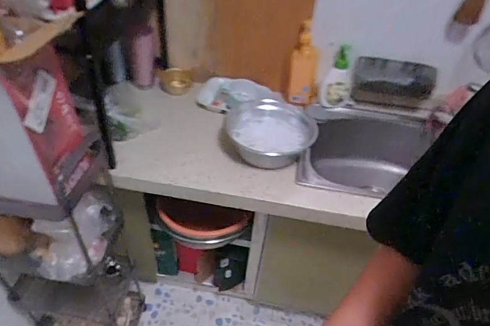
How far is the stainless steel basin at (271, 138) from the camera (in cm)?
105.4
